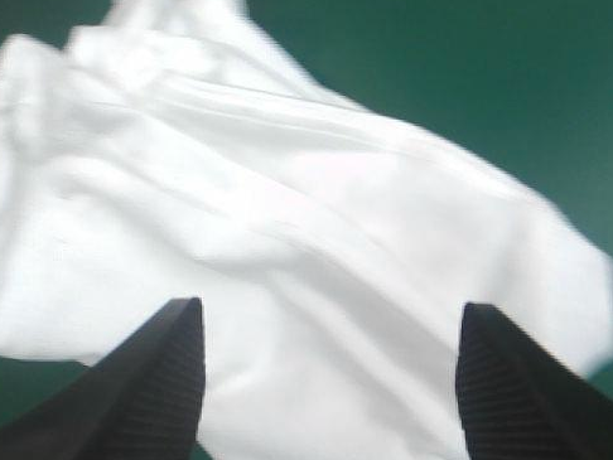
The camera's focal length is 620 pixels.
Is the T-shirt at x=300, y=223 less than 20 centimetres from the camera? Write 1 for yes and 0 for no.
0

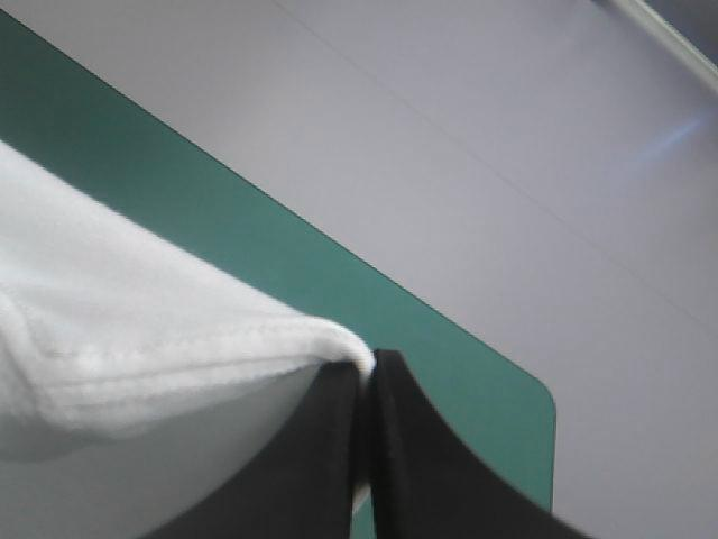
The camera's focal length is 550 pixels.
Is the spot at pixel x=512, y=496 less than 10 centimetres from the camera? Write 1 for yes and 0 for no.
1

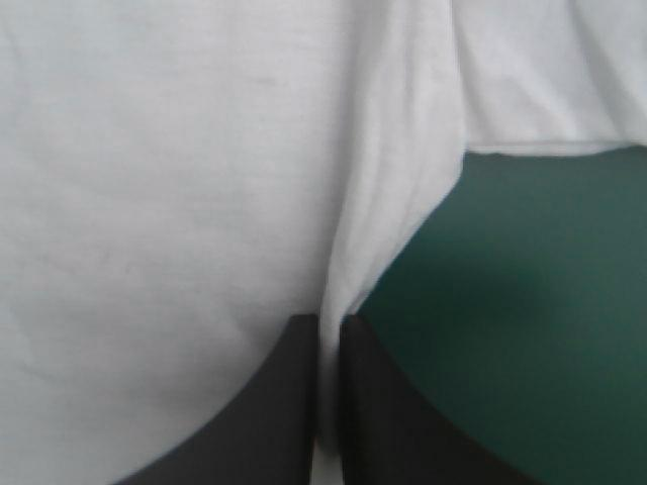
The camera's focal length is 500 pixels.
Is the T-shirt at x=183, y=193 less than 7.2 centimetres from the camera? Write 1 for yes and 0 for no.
0

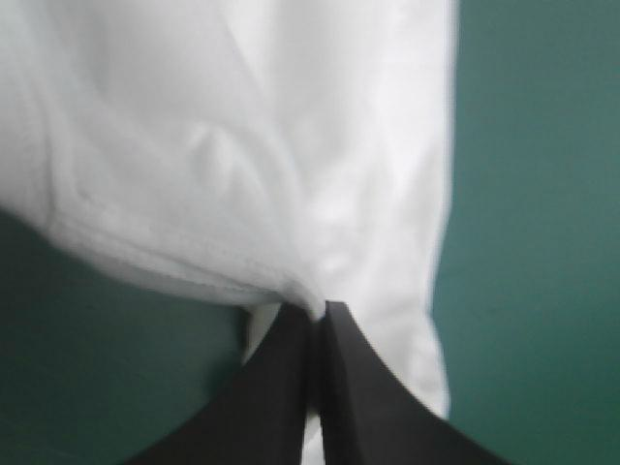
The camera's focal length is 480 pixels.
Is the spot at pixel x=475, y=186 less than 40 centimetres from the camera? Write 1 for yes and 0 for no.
1

